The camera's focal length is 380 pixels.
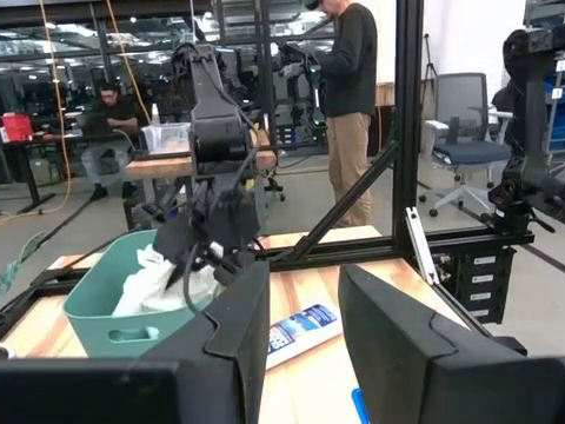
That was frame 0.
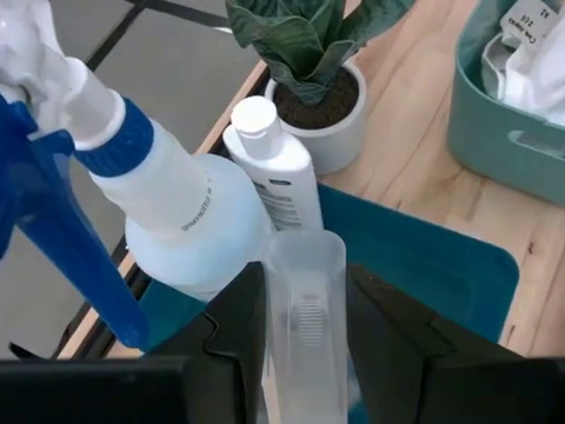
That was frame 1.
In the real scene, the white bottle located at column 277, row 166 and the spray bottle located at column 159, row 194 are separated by 0.09 m, point to point.
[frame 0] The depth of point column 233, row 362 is 0.06 m.
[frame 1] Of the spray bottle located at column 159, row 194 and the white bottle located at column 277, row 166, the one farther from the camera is the white bottle.
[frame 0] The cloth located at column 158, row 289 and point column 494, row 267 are 0.67 m apart.
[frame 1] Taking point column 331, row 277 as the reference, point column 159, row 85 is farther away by 1.63 m.
